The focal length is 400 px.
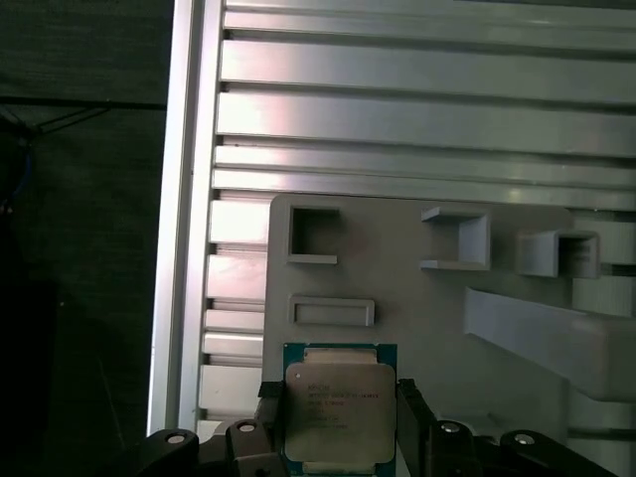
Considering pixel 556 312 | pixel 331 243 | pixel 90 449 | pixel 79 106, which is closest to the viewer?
pixel 556 312

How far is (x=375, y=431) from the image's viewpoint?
0.149 meters

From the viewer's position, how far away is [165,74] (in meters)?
1.171

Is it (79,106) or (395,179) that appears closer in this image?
(395,179)

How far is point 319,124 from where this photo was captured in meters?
0.289

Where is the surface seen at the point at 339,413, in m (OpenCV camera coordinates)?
(0.009, 0.065, 0.150)

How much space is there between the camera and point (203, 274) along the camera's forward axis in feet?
0.936

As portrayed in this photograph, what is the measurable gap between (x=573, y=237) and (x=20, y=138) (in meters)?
1.255

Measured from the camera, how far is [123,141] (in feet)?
3.806

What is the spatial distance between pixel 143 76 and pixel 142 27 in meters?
0.153

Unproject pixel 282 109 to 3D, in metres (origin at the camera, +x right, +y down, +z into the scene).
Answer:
(-0.024, -0.097, 0.289)

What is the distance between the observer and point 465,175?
0.288m

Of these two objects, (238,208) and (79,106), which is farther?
(79,106)

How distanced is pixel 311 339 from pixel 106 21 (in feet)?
4.366

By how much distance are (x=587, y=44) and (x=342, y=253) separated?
0.790ft

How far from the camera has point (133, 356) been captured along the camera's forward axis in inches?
44.16

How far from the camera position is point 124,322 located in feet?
3.693
